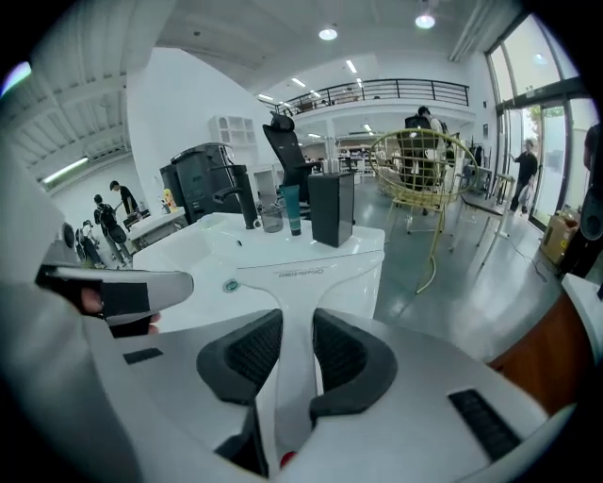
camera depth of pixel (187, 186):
129.2 cm
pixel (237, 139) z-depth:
248.6 cm
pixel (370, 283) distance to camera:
16.6 cm
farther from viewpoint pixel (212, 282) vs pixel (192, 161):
Pixel (192, 161)
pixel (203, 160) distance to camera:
119.6 cm
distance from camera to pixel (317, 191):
23.3 cm
